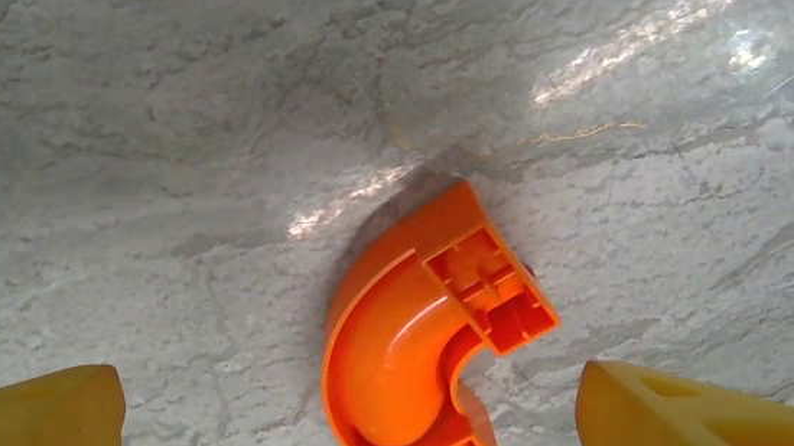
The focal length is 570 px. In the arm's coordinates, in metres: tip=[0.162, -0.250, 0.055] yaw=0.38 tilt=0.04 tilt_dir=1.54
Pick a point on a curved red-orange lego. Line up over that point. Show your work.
Curved red-orange lego: pixel (439, 290)
Where the gripper would land: (344, 277)
Gap right in the image ≈ 0.020 m
Gap up in the image ≈ 0.001 m
Image right, in the arm's axes = (cos(yaw), sin(yaw)) = (cos(0.38), sin(0.38)) = (0.929, 0.371)
Image up, in the arm's axes = (-sin(yaw), cos(yaw)) = (-0.371, 0.929)
Move = gap right · image right + gap up · image up = 0.020 · (0.929, 0.371) + 0.001 · (-0.371, 0.929) = (0.018, 0.008) m
Goal = tip + move = (0.162, -0.250) + (0.018, 0.008) = (0.180, -0.242) m
Distance to move = √(0.018² + 0.008²) = 0.01970 m
Lined up already (within 0.02 m)? 0.01970 < 0.02, so yes
